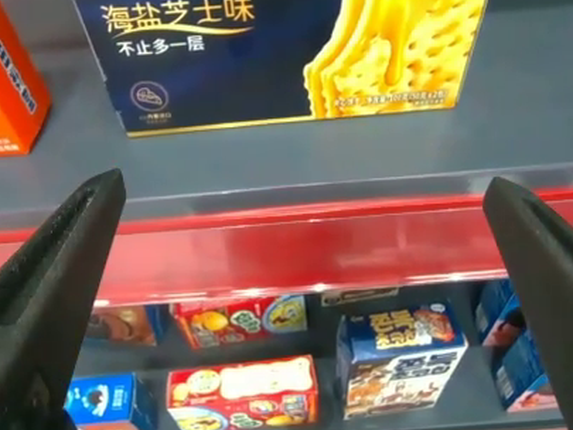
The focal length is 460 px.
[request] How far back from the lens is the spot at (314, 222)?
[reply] Somewhere near 0.230 metres.
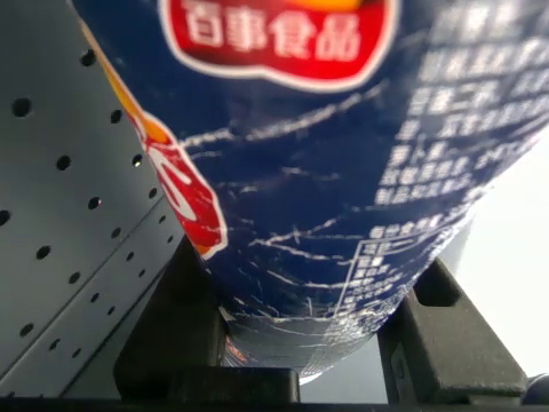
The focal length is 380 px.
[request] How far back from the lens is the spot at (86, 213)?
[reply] Somewhere near 0.137 metres.
